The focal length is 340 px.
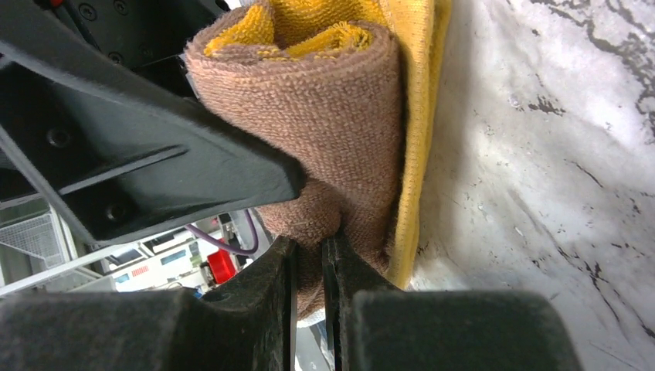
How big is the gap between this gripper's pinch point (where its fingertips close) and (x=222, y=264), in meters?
1.01

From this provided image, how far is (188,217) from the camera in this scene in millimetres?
111

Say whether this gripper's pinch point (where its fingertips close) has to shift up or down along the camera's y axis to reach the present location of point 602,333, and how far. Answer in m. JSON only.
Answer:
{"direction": "down", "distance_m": 0.018}

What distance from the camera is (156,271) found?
7.924 ft

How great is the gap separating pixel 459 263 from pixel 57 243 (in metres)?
2.34

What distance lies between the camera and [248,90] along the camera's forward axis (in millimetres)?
85

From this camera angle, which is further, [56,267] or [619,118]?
[56,267]

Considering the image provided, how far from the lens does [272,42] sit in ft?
0.35

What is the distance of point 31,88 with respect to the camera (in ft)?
0.33

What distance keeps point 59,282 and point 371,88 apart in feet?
8.25

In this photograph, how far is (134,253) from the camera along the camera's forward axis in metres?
2.12

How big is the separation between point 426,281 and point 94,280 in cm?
255.4

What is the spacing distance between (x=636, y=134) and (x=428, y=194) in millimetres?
66

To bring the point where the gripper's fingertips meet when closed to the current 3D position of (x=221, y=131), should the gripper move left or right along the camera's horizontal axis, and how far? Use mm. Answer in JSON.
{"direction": "left", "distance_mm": 24}

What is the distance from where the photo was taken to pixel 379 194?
4.49 inches

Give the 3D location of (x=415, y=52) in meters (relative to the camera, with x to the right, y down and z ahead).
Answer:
(0.022, -0.035, 0.087)

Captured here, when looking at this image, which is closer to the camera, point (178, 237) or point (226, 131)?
point (226, 131)

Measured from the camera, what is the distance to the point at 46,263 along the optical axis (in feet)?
5.96

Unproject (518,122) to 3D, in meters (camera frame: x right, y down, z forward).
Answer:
(0.047, -0.016, 0.082)

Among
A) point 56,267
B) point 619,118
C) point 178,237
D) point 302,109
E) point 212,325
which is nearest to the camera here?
point 212,325

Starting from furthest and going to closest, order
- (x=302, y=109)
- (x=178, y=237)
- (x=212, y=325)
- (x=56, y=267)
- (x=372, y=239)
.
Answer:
(x=178, y=237) > (x=56, y=267) > (x=372, y=239) > (x=302, y=109) > (x=212, y=325)

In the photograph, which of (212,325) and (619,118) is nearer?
(212,325)

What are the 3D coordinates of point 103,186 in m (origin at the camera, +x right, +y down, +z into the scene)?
(-0.081, 0.000, 0.119)

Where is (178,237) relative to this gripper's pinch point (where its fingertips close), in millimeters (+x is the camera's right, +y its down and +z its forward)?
(-1019, 319, 2111)

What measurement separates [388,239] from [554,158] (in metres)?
0.07

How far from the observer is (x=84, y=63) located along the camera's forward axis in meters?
0.09
